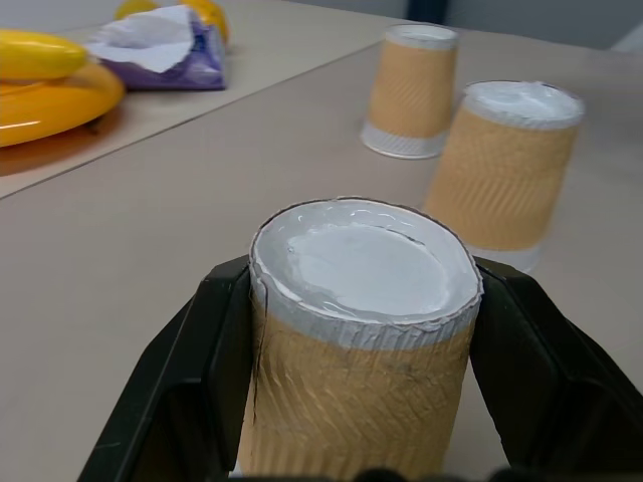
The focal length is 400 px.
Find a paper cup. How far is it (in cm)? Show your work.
Position in the image: (367, 288)
Endpoints: (255, 334), (468, 346)
Span in the image = √((468 - 255)² + (346 - 334)²) = 213 px
True span ≈ 4.4 cm
Depth = focal length · true span / span in the image = 400 · 4.4 / 213 = 8.3 cm
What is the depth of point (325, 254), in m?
0.09
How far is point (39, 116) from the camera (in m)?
0.27
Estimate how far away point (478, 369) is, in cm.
8.6
